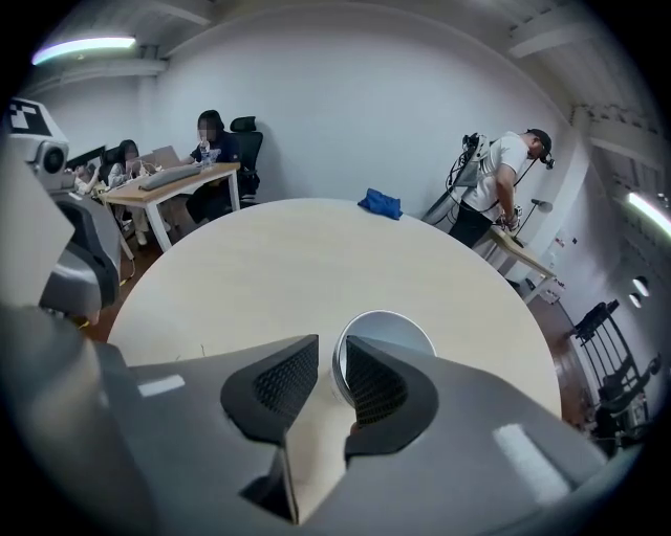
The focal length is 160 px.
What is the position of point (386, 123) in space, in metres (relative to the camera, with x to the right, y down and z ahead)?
(0.420, -1.185, 1.046)

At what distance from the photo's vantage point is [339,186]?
148.1 centimetres

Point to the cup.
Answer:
(392, 334)

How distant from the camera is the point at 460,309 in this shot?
213 mm

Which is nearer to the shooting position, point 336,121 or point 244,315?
point 244,315

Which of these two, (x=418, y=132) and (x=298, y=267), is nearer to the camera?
(x=298, y=267)

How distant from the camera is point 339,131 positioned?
115.8cm

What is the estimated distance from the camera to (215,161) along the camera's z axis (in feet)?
3.313

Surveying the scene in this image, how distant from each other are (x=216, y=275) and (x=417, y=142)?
5.406ft

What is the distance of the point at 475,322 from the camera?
0.639 ft

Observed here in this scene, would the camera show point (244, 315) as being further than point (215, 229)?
No

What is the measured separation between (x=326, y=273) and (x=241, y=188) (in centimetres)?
157.4

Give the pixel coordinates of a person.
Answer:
(494, 179)

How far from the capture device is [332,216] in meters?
0.372

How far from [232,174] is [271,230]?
1.078 meters

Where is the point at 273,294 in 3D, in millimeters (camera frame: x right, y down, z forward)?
(-72, 36, 171)

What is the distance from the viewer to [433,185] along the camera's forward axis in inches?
50.52

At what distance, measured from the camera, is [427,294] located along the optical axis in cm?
22.4

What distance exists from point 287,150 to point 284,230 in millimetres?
1517
